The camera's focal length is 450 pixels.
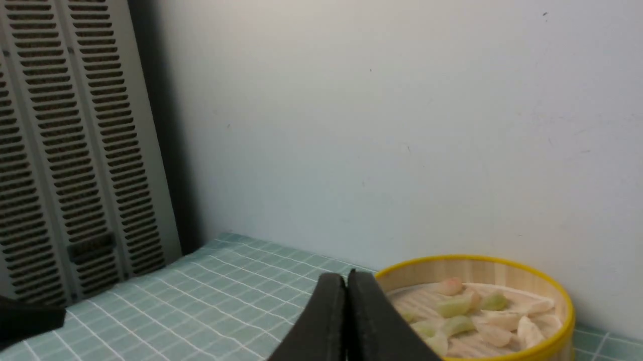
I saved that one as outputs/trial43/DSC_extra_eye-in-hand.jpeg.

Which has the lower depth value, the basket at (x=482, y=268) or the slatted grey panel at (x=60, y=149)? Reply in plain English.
Looking at the basket at (x=482, y=268) and the slatted grey panel at (x=60, y=149), the camera sits closer to the basket.

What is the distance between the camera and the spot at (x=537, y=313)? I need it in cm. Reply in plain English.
The estimated depth of the spot at (x=537, y=313) from the camera is 53.3 centimetres.

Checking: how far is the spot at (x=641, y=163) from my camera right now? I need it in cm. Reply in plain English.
Seen from the camera, the spot at (x=641, y=163) lies at a depth of 48.9 centimetres.

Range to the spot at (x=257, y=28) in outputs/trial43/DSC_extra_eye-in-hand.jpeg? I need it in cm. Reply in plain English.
The distance between the camera and the spot at (x=257, y=28) in outputs/trial43/DSC_extra_eye-in-hand.jpeg comes out to 80.2 centimetres.

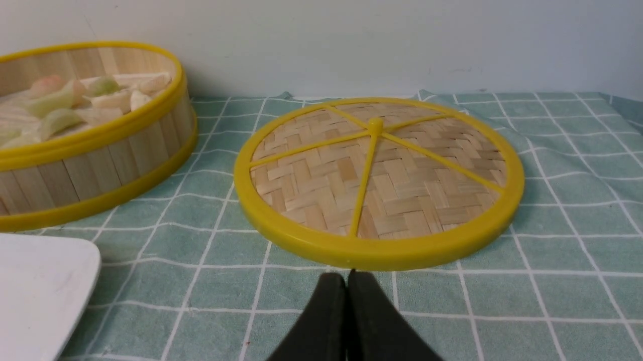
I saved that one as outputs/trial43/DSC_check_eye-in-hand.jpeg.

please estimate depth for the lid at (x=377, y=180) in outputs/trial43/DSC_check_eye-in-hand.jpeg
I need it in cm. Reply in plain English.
The distance between the camera and the lid at (x=377, y=180) in outputs/trial43/DSC_check_eye-in-hand.jpeg comes out to 35.9 centimetres.

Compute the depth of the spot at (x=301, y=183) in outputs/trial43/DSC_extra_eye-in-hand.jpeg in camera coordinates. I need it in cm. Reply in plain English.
The image puts the spot at (x=301, y=183) in outputs/trial43/DSC_extra_eye-in-hand.jpeg at a depth of 83.8 centimetres.

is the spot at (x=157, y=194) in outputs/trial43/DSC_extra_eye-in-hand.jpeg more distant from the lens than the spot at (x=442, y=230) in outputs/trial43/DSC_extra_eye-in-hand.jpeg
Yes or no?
yes

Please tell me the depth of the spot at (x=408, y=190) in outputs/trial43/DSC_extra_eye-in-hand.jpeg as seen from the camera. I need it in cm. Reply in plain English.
In camera coordinates, the spot at (x=408, y=190) in outputs/trial43/DSC_extra_eye-in-hand.jpeg has a depth of 69.0 centimetres.

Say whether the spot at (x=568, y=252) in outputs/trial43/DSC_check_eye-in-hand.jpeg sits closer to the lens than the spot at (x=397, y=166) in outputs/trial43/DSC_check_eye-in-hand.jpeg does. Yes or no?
yes

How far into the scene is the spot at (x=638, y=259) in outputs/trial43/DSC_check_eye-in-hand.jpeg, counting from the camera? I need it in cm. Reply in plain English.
The distance between the lens and the spot at (x=638, y=259) in outputs/trial43/DSC_check_eye-in-hand.jpeg is 31.1 centimetres.

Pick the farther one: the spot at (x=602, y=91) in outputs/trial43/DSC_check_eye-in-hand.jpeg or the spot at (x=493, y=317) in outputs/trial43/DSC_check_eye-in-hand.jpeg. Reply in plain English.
Out of the spot at (x=602, y=91) in outputs/trial43/DSC_check_eye-in-hand.jpeg and the spot at (x=493, y=317) in outputs/trial43/DSC_check_eye-in-hand.jpeg, the one further from the camera is the spot at (x=602, y=91) in outputs/trial43/DSC_check_eye-in-hand.jpeg.

